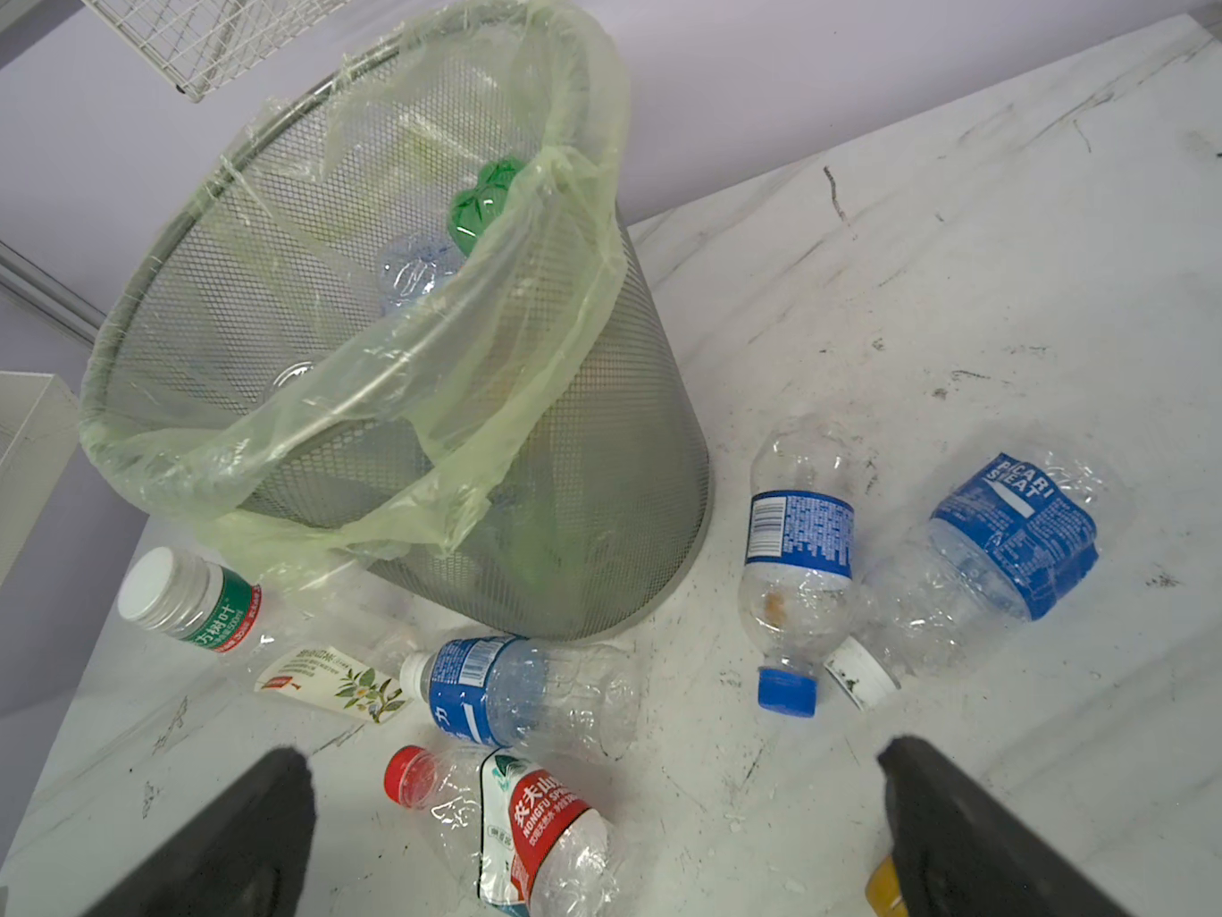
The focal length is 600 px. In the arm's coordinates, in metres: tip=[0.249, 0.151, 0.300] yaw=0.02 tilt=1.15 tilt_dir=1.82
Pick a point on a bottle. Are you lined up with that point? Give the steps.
Bottle: at (520, 837)
Going straight down, the gripper lands at: (842, 853)
Error right in the image: about -0.151 m
Error up in the image: about 0.008 m
Image right, in the arm's axes = (cos(yaw), sin(yaw)) = (cos(0.02), sin(0.02)) = (1.000, 0.020)
Image up, in the arm's axes = (-sin(yaw), cos(yaw)) = (-0.020, 1.000)
Move = error right * image right + error up * image up = -0.151 * (1.000, 0.020) + 0.008 * (-0.020, 1.000) = (-0.151, 0.005) m
New position = tip + move = (0.249, 0.151) + (-0.151, 0.005) = (0.098, 0.156) m
Distance to move = sqrt((-0.151)^2 + 0.005^2) = 0.151 m
Lined up (within 0.02 m)? 0.151 >= 0.02, so no
